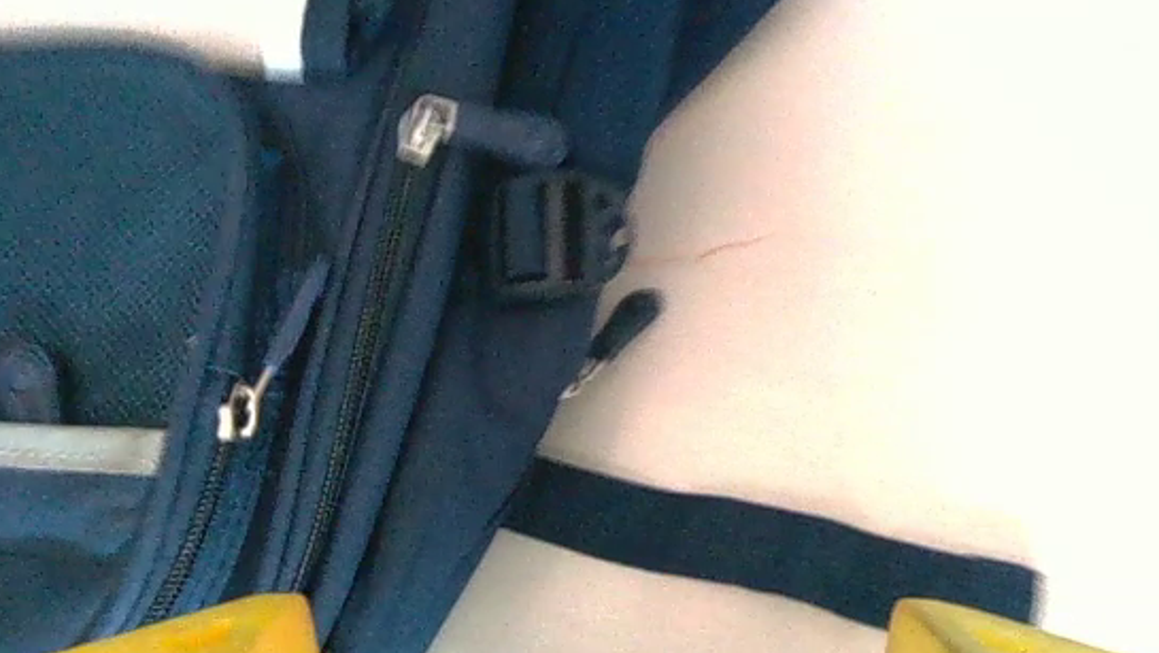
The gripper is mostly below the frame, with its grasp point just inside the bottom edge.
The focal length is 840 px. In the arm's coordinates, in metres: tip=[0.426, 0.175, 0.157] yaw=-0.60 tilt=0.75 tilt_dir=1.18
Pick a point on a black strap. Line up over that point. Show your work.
Black strap: at (766, 554)
Where the gripper would land: (701, 596)
Error right in the image ≈ 0.018 m
Error up in the image ≈ 0.012 m
Image right, in the arm's axes = (cos(yaw), sin(yaw)) = (cos(-0.60), sin(-0.60)) = (0.825, -0.565)
Image up, in the arm's axes = (-sin(yaw), cos(yaw)) = (0.565, 0.825)
Move = error right × image right + error up × image up = 0.018 × (0.825, -0.565) + 0.012 × (0.565, 0.825) = (0.022, 0.000) m
New position = tip + move = (0.426, 0.175) + (0.022, 0.000) = (0.448, 0.175) m
Distance to move = √(0.022² + 0.000²) = 0.022 m
Lined up already (within 0.02 m)? 0.022 ≥ 0.02, so no
